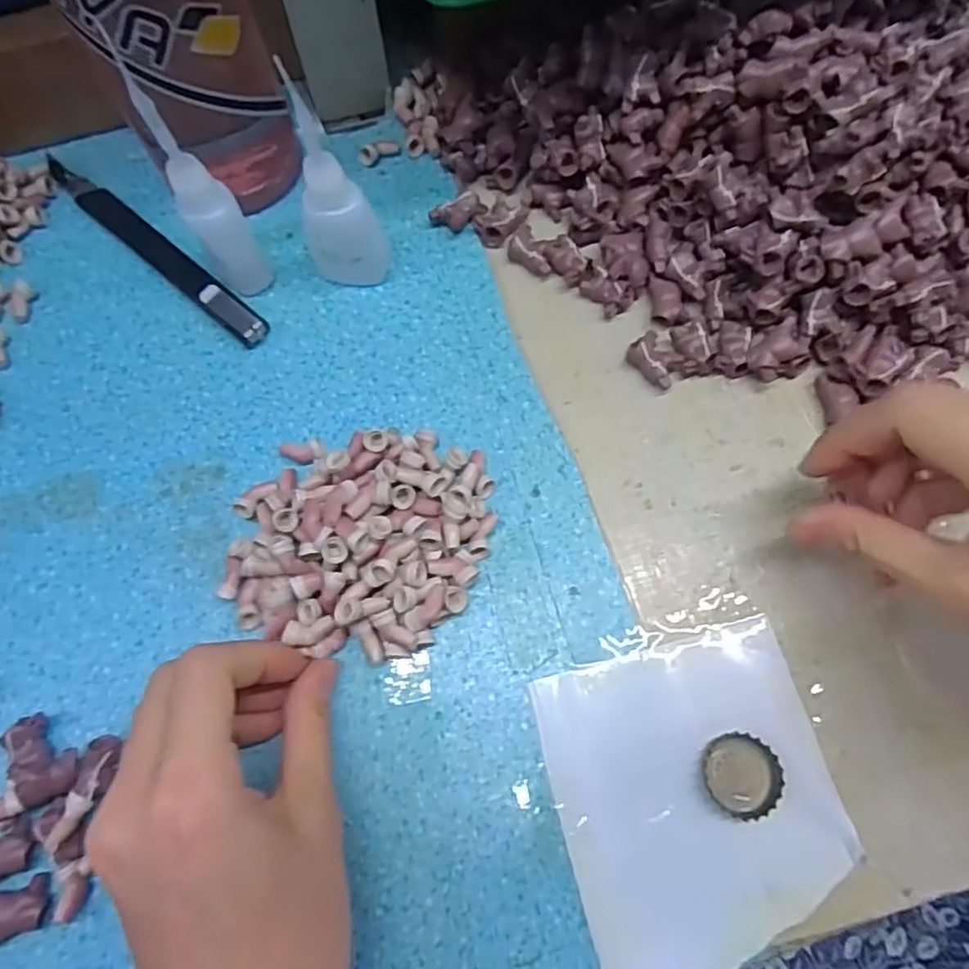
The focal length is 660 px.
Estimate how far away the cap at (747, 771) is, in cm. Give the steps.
Edge pixels: (742, 733), (742, 821)
Physical size across the line of sight: about 3.2 cm
Size in pixels = 821 - 733 = 88 px
Distance from the camera = focal length * physical size / size in pixels = 660 * 3.2 / 88 = 24.0 cm
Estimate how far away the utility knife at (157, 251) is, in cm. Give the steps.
Edge pixels: (46, 157), (264, 341)
Physical size across the line of sight: about 13.7 cm
Size in pixels = sqrt((264 - 46)^2 + (341 - 157)^2) = 285 px
Distance from the camera = focal length * physical size / size in pixels = 660 * 13.7 / 285 = 31.7 cm
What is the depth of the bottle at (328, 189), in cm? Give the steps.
Edge pixels: (274, 58), (384, 281)
Physical size across the line of sight: about 10.2 cm
Size in pixels = sqrt((384 - 274)^2 + (281 - 58)^2) = 249 px
Distance from the camera = focal length * physical size / size in pixels = 660 * 10.2 / 249 = 27.0 cm
